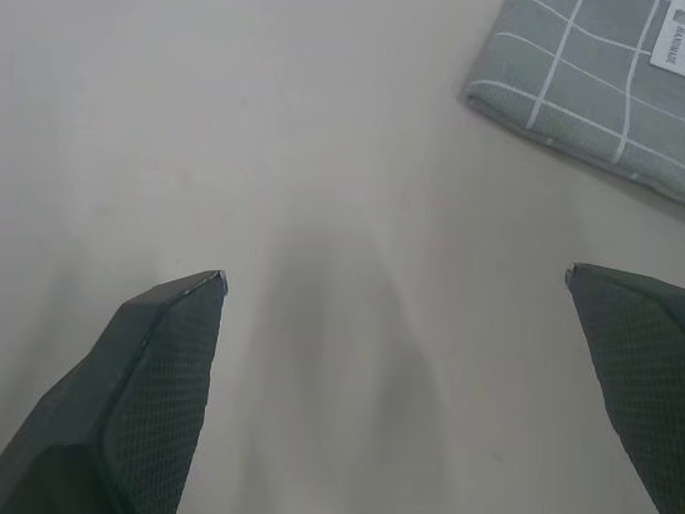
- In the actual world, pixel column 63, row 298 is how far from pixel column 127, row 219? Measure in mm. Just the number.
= 28
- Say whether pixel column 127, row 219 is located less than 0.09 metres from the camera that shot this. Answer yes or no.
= no
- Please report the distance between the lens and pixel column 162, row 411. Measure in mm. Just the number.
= 70
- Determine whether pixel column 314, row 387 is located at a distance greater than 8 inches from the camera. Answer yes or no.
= no
